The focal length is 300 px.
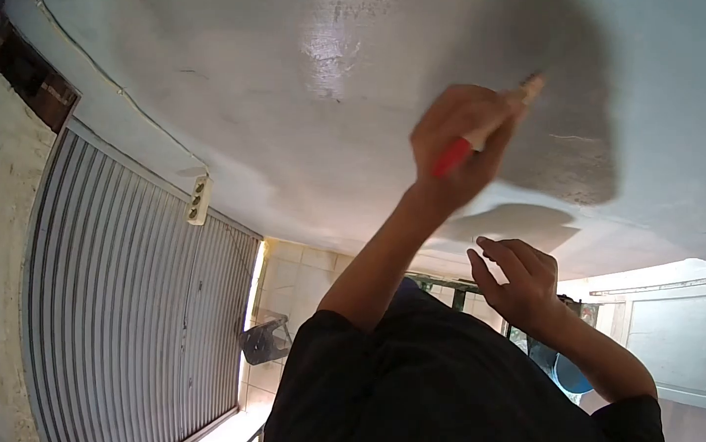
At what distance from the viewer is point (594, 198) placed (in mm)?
499

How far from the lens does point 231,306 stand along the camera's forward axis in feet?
7.357

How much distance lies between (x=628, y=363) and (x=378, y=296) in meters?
0.365

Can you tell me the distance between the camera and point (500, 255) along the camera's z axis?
28.8cm

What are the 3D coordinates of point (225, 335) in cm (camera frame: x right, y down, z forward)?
(-104.0, 88.2, 212.9)

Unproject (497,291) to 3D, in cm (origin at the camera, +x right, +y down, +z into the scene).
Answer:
(16.2, 8.1, 31.0)

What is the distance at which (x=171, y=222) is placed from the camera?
1.433 meters

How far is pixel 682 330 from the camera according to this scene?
902 millimetres

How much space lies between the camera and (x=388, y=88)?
1.311ft

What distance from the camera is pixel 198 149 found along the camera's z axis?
812mm

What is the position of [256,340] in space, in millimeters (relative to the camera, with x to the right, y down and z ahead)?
(-745, 868, 2049)

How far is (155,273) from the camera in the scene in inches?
52.88

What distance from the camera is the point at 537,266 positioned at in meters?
0.267
